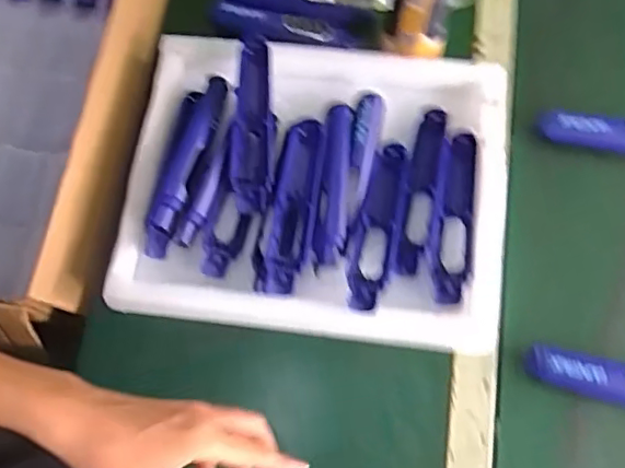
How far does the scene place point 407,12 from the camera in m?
0.614

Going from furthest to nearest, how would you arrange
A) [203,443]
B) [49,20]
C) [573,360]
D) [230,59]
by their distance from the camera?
1. [49,20]
2. [230,59]
3. [573,360]
4. [203,443]

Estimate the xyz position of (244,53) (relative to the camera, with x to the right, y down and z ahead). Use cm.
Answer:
(-6.9, -18.4, 65.2)

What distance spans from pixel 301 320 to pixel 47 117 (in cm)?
36.1

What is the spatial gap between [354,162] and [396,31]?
138 mm

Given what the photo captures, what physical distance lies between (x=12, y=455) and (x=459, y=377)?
14.91 inches

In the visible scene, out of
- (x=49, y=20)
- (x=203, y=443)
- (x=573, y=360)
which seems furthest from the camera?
(x=49, y=20)

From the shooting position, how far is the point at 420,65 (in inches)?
25.84

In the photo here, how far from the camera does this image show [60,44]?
2.412 feet

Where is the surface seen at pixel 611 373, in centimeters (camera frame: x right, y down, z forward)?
(26.5, 12.4, 58.1)

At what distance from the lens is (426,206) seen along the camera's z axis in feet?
2.042

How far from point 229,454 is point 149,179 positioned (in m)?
0.299

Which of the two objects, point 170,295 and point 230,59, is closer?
point 170,295

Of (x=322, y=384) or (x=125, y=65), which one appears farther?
(x=125, y=65)

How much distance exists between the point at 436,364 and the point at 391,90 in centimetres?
27.5

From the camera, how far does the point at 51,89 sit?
70.8 centimetres

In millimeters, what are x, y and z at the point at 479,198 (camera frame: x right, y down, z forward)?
(160, -34, 619)

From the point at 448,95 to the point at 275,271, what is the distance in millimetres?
252

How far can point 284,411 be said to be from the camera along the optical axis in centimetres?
60.1

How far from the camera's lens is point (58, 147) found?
0.686 m

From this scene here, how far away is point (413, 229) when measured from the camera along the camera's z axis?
0.622m

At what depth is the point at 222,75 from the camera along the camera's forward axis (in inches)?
25.65
